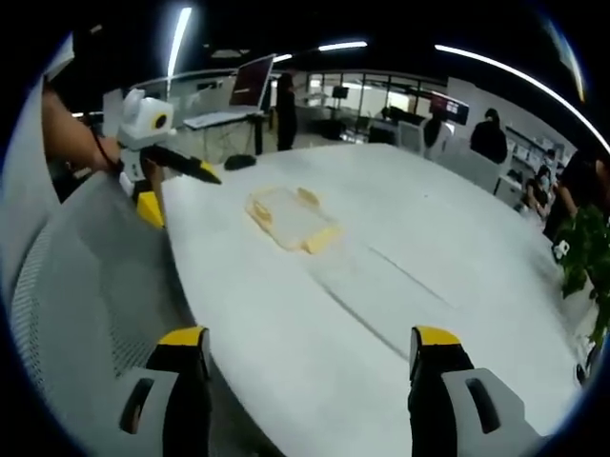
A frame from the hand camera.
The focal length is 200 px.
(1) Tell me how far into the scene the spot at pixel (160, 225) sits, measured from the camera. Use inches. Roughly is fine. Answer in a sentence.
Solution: It's about 7 inches away.
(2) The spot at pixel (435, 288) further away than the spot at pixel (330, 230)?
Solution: no
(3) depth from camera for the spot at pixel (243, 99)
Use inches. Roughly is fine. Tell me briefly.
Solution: Maybe 27 inches.
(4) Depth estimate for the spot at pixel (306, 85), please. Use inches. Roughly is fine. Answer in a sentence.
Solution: The spot at pixel (306, 85) sits about 180 inches away.
